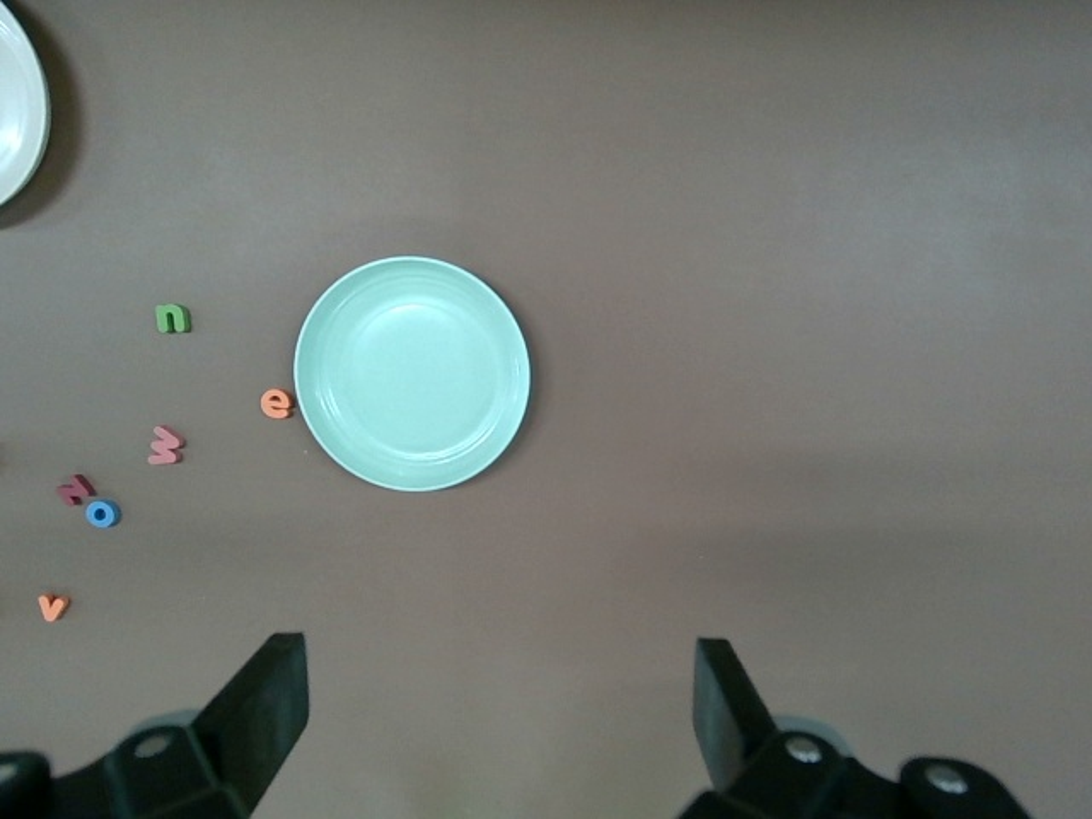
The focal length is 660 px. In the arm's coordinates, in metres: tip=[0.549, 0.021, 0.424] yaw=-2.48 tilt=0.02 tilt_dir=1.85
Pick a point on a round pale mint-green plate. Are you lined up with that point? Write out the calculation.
Round pale mint-green plate: pixel (412, 350)
Spot straight below the gripper: (537, 414)
Gap right in the picture ≈ -0.108 m
Gap up in the picture ≈ 0.059 m
Picture right, in the arm's axes = (cos(yaw), sin(yaw)) = (cos(-2.48), sin(-2.48)) = (-0.789, -0.614)
Picture up, in the arm's axes = (-sin(yaw), cos(yaw)) = (0.614, -0.789)
Move = gap right · picture right + gap up · picture up = -0.108 · (-0.789, -0.614) + 0.059 · (0.614, -0.789) = (0.121, 0.020) m
New position = tip + move = (0.549, 0.021) + (0.121, 0.020) = (0.670, 0.041) m
Length of the move = √(0.121² + 0.020²) = 0.123 m
Lined up (within 0.02 m)? 0.123 ≥ 0.02, so no
